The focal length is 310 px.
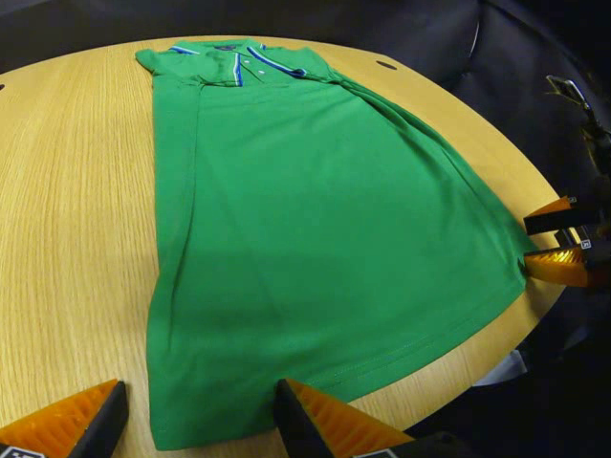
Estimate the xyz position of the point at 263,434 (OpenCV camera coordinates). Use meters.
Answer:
(-0.012, 0.108, 0.113)

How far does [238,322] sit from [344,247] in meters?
0.086

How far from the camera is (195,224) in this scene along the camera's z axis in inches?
6.80

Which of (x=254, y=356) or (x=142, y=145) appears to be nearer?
(x=254, y=356)

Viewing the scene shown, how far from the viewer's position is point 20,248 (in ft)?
0.419

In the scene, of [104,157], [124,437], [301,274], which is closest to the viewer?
[124,437]

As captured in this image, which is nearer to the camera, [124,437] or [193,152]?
[124,437]

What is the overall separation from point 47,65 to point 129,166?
1.533 ft

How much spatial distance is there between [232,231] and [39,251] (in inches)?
4.81

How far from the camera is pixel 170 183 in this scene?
7.51 inches

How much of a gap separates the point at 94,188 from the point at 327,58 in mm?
523

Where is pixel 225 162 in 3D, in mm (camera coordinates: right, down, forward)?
(-56, -57, 217)

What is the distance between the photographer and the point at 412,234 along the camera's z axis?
220mm

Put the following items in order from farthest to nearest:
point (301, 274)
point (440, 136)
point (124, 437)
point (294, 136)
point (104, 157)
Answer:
point (440, 136) → point (294, 136) → point (104, 157) → point (301, 274) → point (124, 437)

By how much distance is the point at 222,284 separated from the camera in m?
0.152

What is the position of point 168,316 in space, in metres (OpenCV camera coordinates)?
(-0.066, 0.048, 0.132)

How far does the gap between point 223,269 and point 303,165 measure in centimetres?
12.0

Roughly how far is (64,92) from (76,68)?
129 millimetres

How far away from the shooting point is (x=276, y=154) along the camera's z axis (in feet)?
0.778

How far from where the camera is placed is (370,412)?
13.4cm

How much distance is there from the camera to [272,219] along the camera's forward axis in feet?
0.627

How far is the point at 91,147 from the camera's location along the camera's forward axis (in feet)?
0.658

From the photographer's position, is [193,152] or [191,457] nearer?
[191,457]
